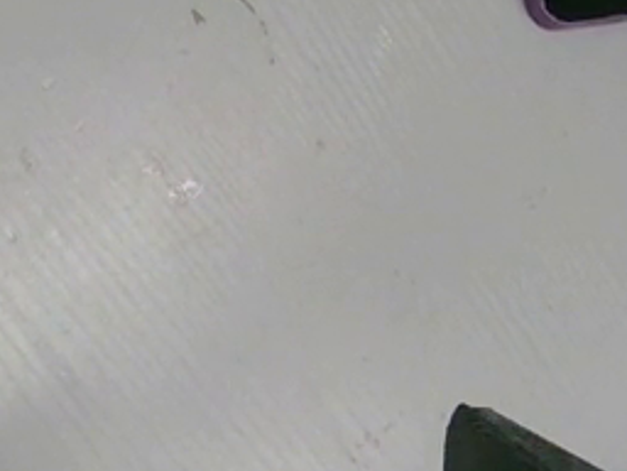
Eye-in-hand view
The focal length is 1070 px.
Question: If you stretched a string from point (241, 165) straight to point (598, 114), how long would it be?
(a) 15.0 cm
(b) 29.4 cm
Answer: (a)

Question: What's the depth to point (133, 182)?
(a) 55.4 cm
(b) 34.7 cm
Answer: (b)

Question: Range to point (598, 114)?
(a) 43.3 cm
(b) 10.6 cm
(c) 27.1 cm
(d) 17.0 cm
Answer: (a)

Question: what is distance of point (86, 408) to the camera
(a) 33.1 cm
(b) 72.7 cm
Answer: (a)

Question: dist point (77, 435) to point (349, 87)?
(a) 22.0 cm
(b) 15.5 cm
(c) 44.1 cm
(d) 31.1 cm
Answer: (b)

